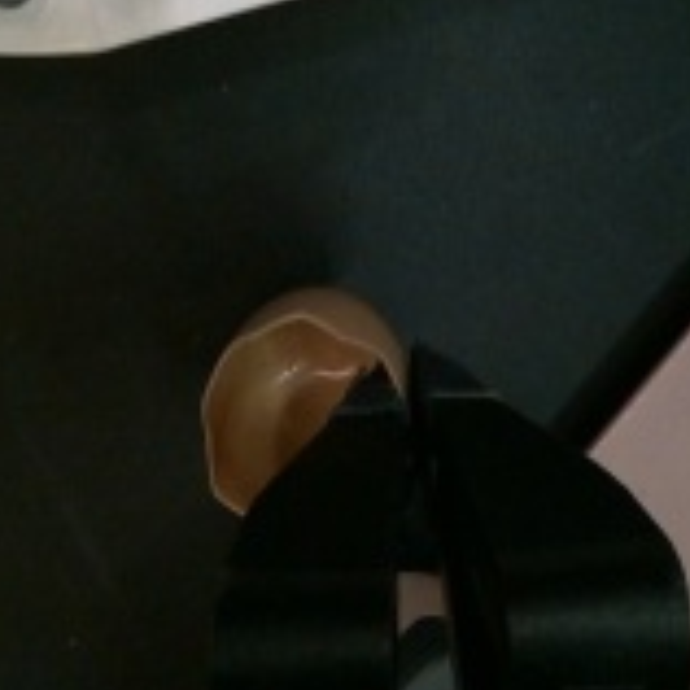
Question: Which one is farther, camera-wise: the surface at (72, 342) or the surface at (76, 15)?
Answer: The surface at (72, 342)

Question: If I'm looking through this camera, how far away is the surface at (268, 19)? Say it as you would aloud.
Answer: Fourteen centimetres

Question: How far away from the viewer does the surface at (203, 360) sit? Say it as you would aloud.
Answer: Sixteen centimetres

Question: Find the real distance, not the image one, between the surface at (268, 19) and the surface at (72, 342). Say it as you would aloud.
Answer: Seven centimetres

